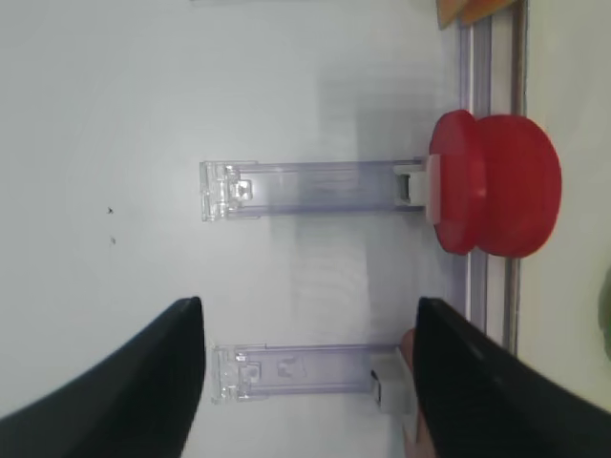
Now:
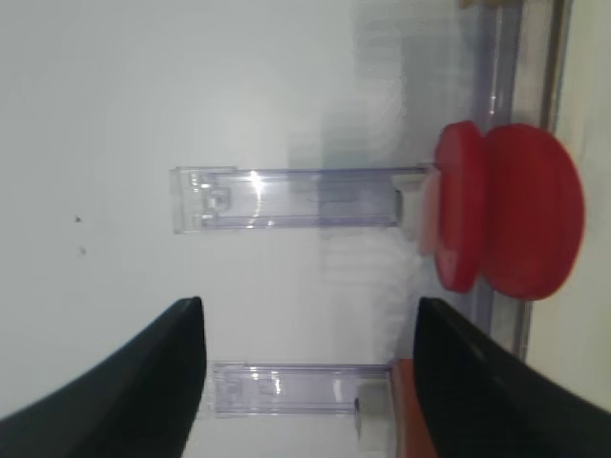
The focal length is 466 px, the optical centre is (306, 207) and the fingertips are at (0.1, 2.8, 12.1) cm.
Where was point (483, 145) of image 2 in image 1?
[478, 129]
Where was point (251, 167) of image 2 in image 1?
[270, 161]
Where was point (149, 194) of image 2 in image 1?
[178, 185]
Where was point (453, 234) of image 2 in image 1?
[454, 207]
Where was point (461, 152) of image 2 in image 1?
[460, 133]
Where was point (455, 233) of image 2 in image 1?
[456, 206]
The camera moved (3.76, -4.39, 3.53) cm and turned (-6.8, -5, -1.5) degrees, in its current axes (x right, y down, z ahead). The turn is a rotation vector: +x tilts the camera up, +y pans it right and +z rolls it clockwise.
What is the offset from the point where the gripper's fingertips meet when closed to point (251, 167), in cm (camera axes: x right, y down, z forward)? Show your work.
Match in image 1: (270, 161)
Lens distortion: small
Corrected for the turn = (270, 161) rotated by (6.8, 5, 1.5) degrees = (312, 104)
Disparity in y = 104 - 167 = -63 px
Pixels from centre = 104 - 207 = -103 px
Depth = (focal length * move down - pixels from centre * move ahead) / disparity = (466 * (-4.39) - (-103) * 3.53) / (-63) = (-2045.74 - (-363.59)) / (-63) = -1682.15 / (-63) = 26.7 cm
Right of the camera = (x - centre x) * depth / focal length = (251 - 306) * 26.7 / 466 = -3.2 cm
Down from the camera = (y - centre y) * depth / focal length = (167 - 207) * 26.7 / 466 = -2.3 cm
Offset = (right, down, depth) - fingertips = (-3.2, -2.3, 26.7) - (0.1, 2.8, 12.1) = (-3.3, -5.1, 14.6) cm
Between the fingers? no
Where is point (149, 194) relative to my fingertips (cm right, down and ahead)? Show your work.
Match in image 1: (178, 185)
Lens distortion: small
Corrected for the turn = (178, 185) rotated by (6.8, 5, 1.5) degrees = (221, 127)
Disparity in x = 221 - 149 = 72 px
Pixels from centre = 221 - 306 = -85 px
Depth = (focal length * move right - pixels from centre * move ahead) / disparity = (466 * 3.76 - (-85) * 3.53) / 72 = (1752.16 - (-300.05)) / 72 = 2052.21 / 72 = 28.5 cm
Right of the camera = (x - centre x) * depth / focal length = (149 - 306) * 28.5 / 466 = -9.6 cm
Down from the camera = (y - centre y) * depth / focal length = (194 - 207) * 28.5 / 466 = -0.8 cm
Offset = (right, down, depth) - fingertips = (-9.6, -0.8, 28.5) - (0.1, 2.8, 12.1) = (-9.7, -3.6, 16.4) cm
Between the fingers? no
